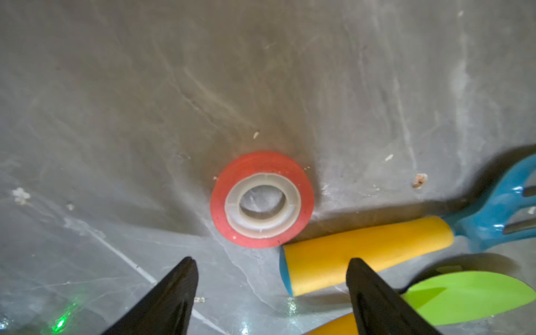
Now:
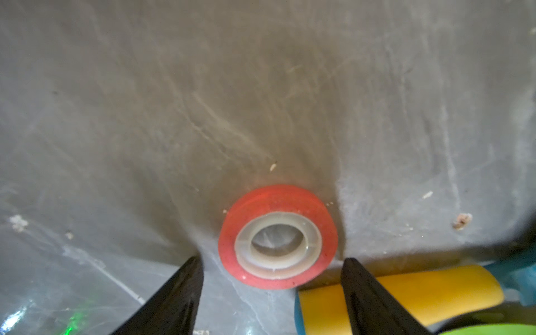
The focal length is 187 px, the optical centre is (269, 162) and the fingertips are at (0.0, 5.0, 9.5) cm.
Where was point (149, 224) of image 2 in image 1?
[145, 192]
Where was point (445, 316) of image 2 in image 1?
[408, 256]
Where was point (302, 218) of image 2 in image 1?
[283, 179]
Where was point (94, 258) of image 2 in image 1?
[94, 228]
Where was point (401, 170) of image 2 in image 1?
[365, 135]
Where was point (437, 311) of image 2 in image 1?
[401, 253]
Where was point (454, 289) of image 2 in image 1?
[416, 235]
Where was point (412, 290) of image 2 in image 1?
[381, 236]
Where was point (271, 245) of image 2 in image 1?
[257, 209]
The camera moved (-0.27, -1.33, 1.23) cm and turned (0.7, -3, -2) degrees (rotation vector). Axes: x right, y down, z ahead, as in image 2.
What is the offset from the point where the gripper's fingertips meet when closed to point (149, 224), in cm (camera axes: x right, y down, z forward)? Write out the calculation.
Same point in image 1: (145, 192)
Lens distortion: small, but non-square pixels can throw off triangulation
Depth ≈ 8.8 cm
Right of the camera ≈ -5.7 cm
Down from the camera ≈ 2.7 cm
From the fingertips = (right, down, depth) - fingertips = (-5.7, 2.7, 8.8) - (0.0, 5.0, 9.5) = (-5.7, -2.3, -0.7) cm
If I closed now, would that point be between the fingertips? no
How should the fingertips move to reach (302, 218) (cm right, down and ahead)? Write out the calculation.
Same point in image 1: (283, 179)
Lens distortion: small
With the camera's turn undone = (283, 179) rotated by (-0.7, 3, 2) degrees = (292, 182)
Disparity in y = 182 - 218 = -36 px
Pixels from centre = 182 - 162 = 20 px
Depth = (focal length · move down - pixels from centre · move ahead) / disparity = (187 · (-1.33) - 20 · 1.23) / (-36) = (-248.71 - 24.6) / (-36) = -273.31 / (-36) = 7.6 cm
Right of the camera ≈ 1.3 cm
Down from the camera ≈ 2.1 cm
From the fingertips = (right, down, depth) - fingertips = (1.3, 2.1, 7.6) - (0.0, 5.0, 9.5) = (1.3, -2.9, -1.9) cm
If I closed now, would that point be between the fingertips? no
